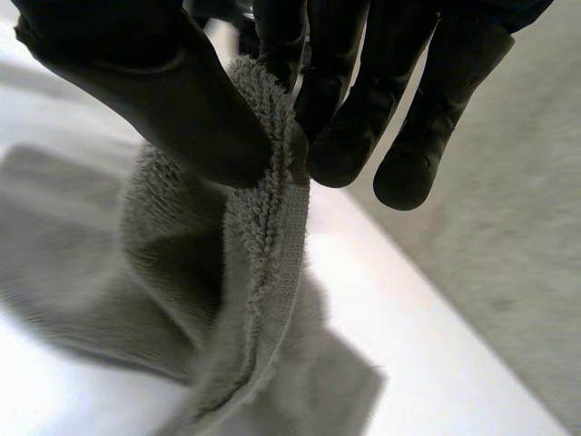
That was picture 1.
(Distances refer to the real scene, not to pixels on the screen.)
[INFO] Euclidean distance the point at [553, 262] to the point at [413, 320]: 10 in
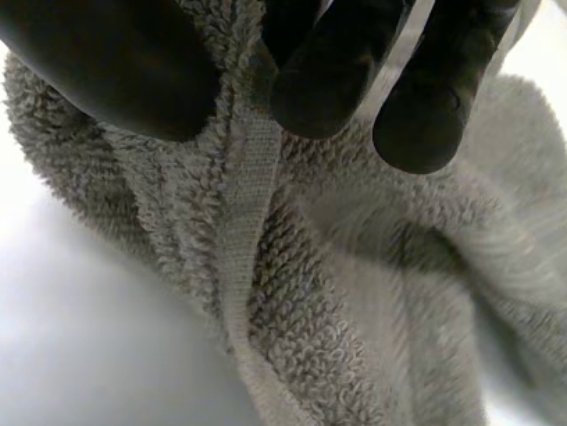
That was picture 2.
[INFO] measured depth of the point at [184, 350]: 7 in
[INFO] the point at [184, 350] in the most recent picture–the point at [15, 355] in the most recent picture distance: 2 in
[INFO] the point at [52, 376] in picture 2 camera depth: 6 in
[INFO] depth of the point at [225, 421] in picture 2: 7 in
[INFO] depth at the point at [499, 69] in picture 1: 25 in
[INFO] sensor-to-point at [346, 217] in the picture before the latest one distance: 28 in
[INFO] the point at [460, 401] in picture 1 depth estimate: 19 in
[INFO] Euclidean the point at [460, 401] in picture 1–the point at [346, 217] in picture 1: 14 in
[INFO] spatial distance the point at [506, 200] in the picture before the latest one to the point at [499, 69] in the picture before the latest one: 9 in
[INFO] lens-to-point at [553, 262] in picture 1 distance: 22 in
